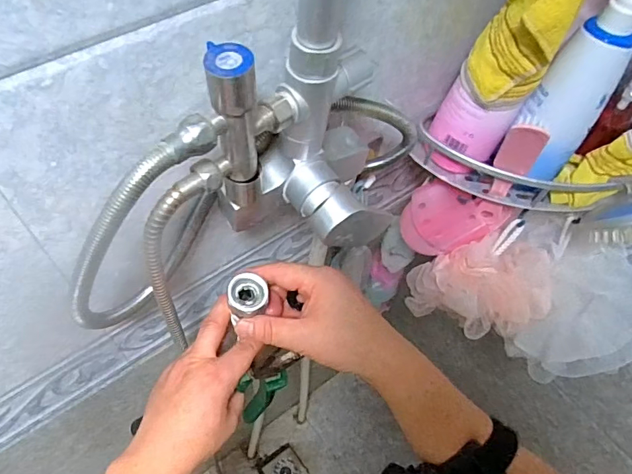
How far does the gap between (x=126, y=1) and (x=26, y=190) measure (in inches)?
5.00

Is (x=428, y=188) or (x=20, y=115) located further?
(x=428, y=188)

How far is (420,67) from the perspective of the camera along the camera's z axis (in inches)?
18.72

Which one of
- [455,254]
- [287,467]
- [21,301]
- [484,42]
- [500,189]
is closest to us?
[21,301]

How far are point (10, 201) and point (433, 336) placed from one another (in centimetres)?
95.0

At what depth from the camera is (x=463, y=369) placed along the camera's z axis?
1.035 meters

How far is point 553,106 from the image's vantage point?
460mm

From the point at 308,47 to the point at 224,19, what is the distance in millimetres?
54

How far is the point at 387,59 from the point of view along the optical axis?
16.76 inches

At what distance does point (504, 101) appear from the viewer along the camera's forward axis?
457mm

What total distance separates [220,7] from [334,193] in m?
0.148

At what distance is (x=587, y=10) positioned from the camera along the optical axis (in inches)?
17.88

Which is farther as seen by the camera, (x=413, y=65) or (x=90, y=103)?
(x=413, y=65)

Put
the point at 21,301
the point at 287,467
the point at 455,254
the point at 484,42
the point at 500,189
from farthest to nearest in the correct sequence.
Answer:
the point at 287,467
the point at 455,254
the point at 500,189
the point at 484,42
the point at 21,301

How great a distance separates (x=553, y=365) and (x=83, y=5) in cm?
58.6

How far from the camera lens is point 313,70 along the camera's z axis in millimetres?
297

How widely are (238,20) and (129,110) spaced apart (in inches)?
3.45

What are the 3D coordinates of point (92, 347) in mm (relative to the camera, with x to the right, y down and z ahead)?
(-222, 110, 459)

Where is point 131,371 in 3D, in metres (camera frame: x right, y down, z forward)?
(-0.217, 0.159, 0.544)

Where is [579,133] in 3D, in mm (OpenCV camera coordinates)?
(253, -99, 480)

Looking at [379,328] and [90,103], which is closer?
[90,103]

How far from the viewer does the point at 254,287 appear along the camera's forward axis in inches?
14.83

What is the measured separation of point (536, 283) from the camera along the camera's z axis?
1.841 ft
